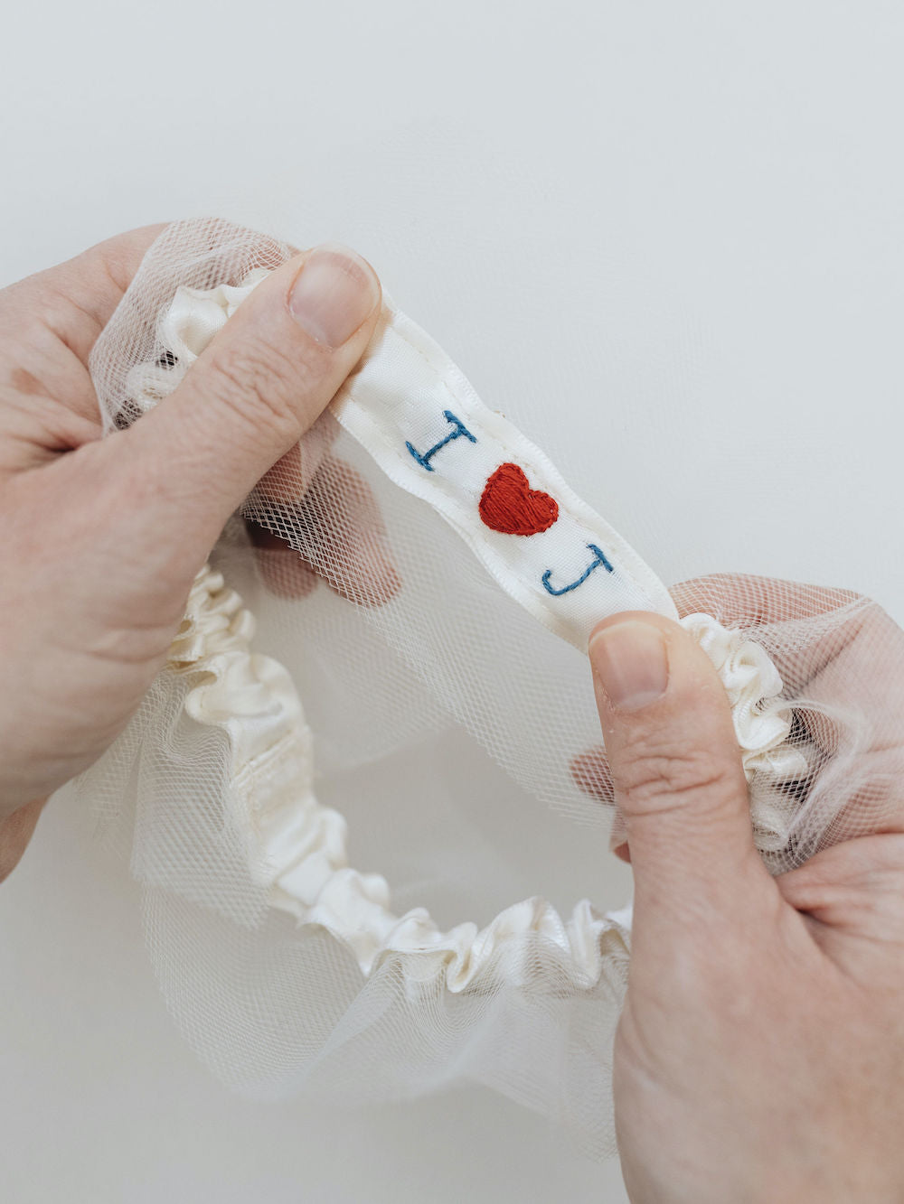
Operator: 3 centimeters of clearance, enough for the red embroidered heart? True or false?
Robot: true
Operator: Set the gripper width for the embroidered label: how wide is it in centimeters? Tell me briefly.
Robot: Close to 2.6 centimeters.
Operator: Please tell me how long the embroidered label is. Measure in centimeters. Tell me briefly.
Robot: Roughly 6.8 centimeters at its longest.
